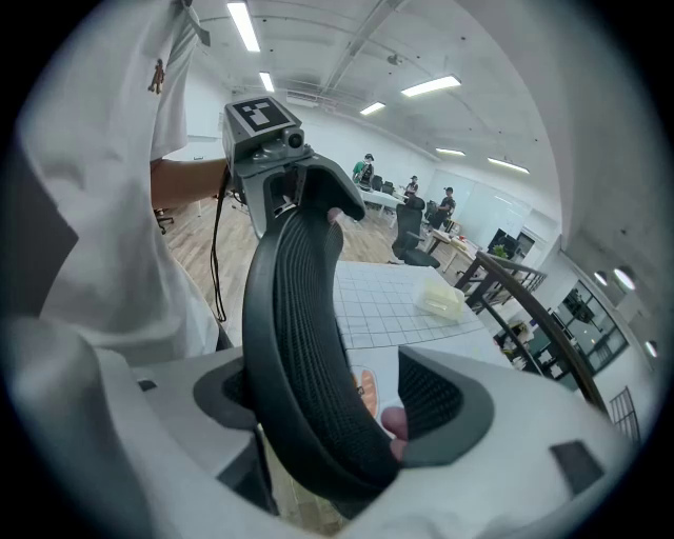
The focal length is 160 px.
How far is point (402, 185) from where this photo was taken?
5.366 m

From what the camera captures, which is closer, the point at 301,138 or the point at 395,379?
the point at 301,138

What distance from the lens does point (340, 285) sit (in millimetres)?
651

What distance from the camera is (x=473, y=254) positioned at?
1720 millimetres

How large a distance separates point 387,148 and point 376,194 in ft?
8.735

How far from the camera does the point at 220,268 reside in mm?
1490

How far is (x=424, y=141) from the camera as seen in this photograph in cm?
445.4

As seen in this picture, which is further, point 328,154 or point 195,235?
point 328,154

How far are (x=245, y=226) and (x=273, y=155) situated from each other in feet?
8.655

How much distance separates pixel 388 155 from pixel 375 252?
4274 mm

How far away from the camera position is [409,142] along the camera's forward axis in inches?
175.44

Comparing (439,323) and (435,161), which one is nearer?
(439,323)

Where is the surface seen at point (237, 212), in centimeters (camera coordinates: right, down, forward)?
(-193.6, -104.7, 266.0)

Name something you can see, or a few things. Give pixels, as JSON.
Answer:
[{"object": "mesh", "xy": [301, 338]}]

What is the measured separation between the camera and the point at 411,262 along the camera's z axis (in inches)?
68.94

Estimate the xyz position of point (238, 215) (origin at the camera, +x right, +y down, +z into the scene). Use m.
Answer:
(-1.838, -0.946, 2.566)

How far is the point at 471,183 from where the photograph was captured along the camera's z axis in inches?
154.80

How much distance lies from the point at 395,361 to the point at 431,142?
7.134 metres
